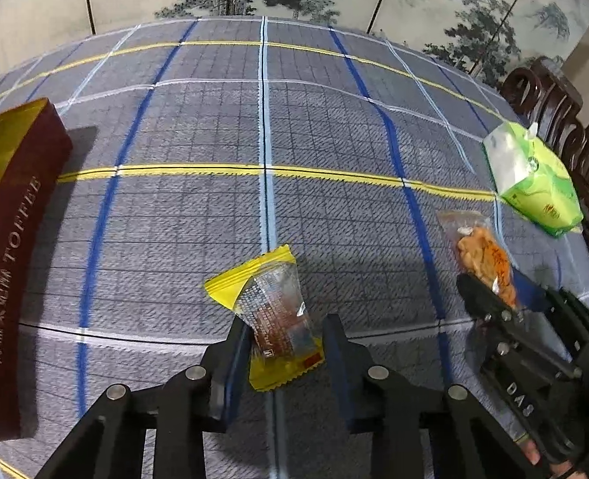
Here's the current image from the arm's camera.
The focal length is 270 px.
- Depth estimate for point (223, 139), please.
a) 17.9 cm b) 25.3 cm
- a
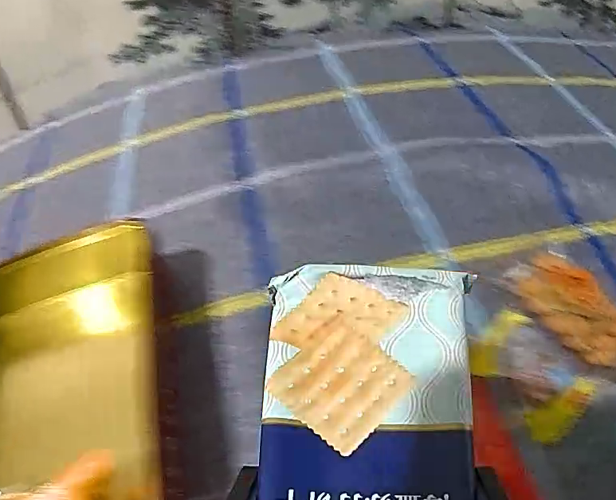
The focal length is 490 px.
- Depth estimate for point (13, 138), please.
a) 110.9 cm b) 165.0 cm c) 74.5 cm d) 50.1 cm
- d
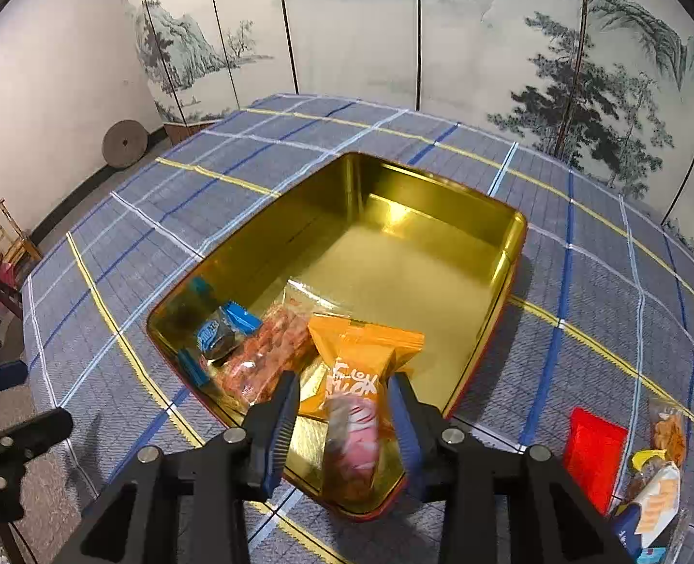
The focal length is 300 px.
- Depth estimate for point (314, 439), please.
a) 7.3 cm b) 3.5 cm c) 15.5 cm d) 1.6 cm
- c
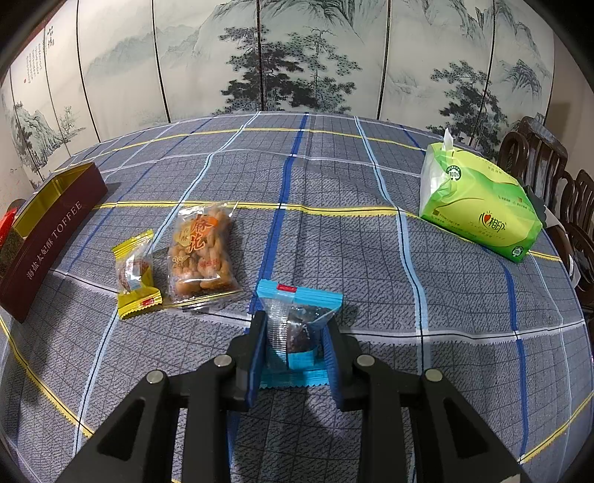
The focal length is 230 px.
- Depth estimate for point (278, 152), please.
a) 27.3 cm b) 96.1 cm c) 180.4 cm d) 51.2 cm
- a
